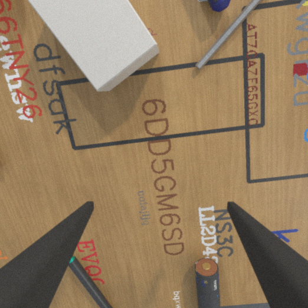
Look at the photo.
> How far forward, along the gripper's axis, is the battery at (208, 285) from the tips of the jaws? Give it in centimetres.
Close to 3.2 centimetres.
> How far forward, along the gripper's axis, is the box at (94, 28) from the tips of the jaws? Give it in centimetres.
Close to 2.8 centimetres.
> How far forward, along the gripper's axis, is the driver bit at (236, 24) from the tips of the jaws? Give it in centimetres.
Close to 5.0 centimetres.
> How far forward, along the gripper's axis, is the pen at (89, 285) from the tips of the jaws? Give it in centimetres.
Close to 5.0 centimetres.
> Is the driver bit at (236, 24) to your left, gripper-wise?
No.
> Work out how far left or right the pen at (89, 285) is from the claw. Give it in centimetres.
6.8 centimetres left, more or less.
